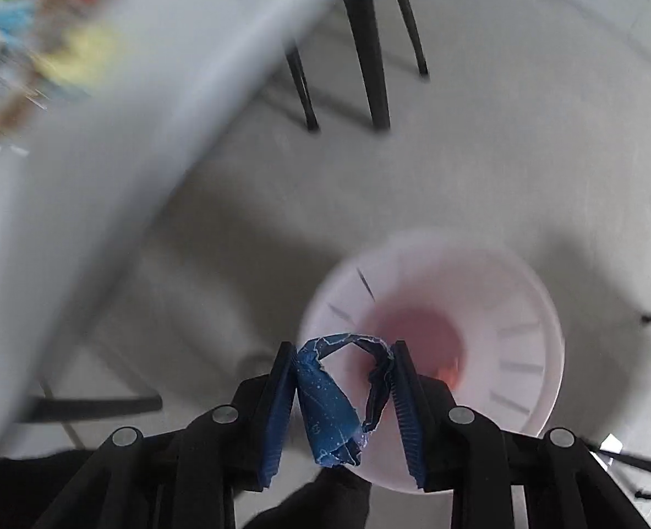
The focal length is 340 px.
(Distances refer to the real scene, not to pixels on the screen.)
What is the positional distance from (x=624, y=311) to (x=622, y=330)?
0.187 ft

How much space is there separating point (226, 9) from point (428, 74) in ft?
3.453

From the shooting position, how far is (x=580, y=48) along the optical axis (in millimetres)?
908

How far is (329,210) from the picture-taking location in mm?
915

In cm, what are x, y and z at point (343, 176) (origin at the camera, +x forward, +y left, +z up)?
(93.1, -4.8, 24.7)

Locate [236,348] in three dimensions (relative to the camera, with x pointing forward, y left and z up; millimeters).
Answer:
(875, 241, -224)

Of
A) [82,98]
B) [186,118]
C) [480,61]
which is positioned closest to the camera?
[186,118]

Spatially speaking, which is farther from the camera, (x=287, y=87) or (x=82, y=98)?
(x=287, y=87)

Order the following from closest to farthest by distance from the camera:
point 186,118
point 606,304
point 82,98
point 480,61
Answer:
point 186,118 < point 82,98 < point 606,304 < point 480,61

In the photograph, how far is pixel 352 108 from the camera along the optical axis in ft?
3.210

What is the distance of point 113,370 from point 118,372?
2.8cm

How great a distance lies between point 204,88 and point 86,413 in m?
0.758

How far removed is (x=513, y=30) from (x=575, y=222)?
84.4cm

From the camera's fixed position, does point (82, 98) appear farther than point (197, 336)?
No

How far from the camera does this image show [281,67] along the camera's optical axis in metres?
1.068

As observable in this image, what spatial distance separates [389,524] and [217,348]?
683 mm

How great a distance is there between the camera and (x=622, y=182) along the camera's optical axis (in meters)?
0.782

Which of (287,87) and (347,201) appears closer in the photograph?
(347,201)

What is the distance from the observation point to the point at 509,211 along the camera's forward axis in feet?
2.729

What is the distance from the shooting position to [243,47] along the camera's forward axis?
12.3cm

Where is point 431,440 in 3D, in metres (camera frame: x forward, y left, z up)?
(0.072, -0.026, -0.043)

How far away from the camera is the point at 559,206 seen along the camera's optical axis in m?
0.808

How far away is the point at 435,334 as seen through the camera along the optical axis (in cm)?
51.8
